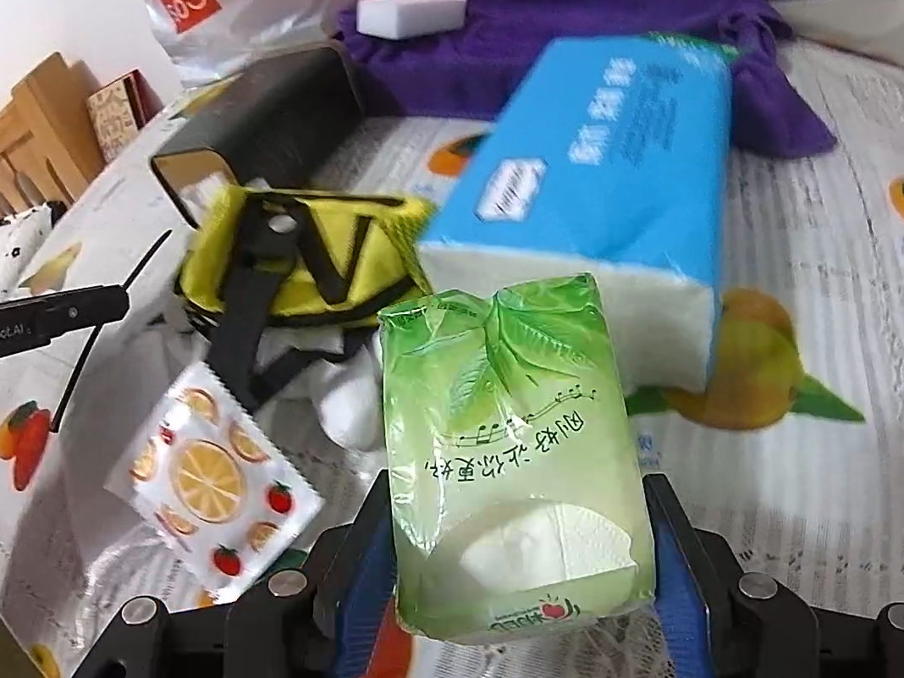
The distance of the blue tissue pack at pixel x=598, y=170 from the green tissue pack at pixel x=519, y=509 is about 10.4 cm.
The width of the green tissue pack at pixel x=519, y=509 is 4.9 cm.
